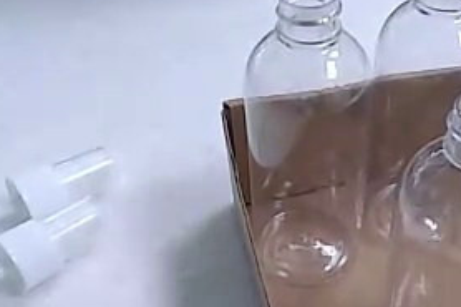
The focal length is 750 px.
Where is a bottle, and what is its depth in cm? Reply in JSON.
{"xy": [310, 70], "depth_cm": 26.7}
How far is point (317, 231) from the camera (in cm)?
33.1
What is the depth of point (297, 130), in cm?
28.4
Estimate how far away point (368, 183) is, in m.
0.347
